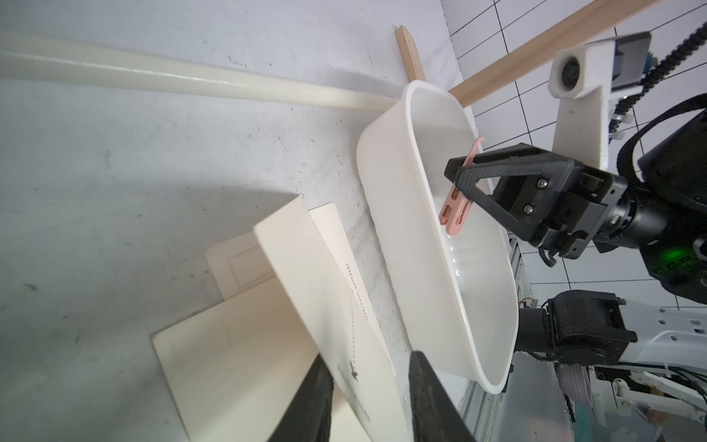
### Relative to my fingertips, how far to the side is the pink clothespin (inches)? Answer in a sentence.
It comes to 3.1 inches to the right.

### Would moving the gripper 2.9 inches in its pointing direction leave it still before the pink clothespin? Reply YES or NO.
YES.

